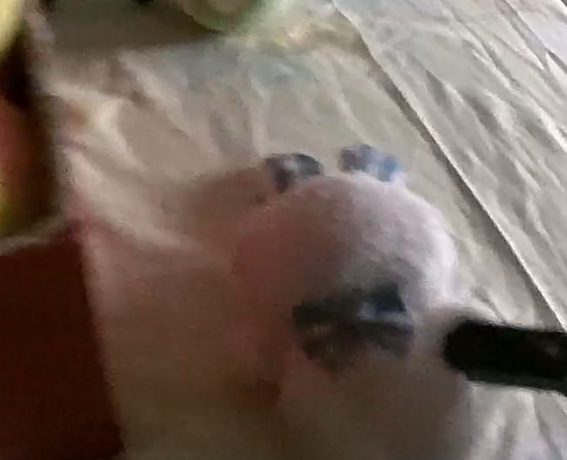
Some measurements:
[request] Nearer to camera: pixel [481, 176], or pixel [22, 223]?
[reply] Pixel [22, 223] is nearer.
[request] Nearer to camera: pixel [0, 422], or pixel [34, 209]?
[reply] Pixel [34, 209] is nearer.
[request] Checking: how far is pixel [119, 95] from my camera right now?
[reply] It's 340 mm away.
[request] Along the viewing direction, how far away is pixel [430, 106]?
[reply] 378 mm.
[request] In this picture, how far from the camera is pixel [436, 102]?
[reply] Close to 381 mm.
